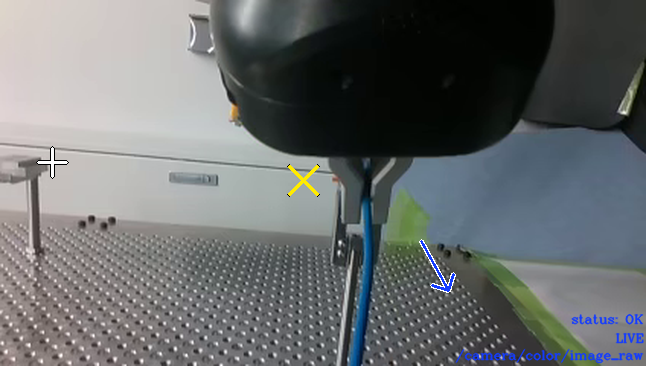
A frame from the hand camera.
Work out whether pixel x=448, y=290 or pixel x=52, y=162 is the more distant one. pixel x=52, y=162
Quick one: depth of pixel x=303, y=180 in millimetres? 1158 mm
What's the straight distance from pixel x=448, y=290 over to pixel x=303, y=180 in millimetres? 655 mm
